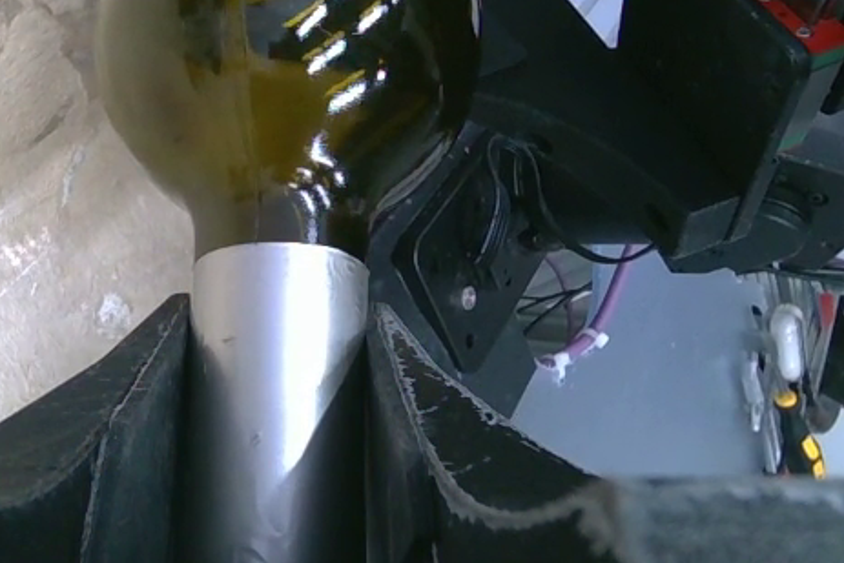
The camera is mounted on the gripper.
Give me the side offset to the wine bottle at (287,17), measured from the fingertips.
right 0.2 cm
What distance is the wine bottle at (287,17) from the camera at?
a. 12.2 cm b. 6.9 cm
a.
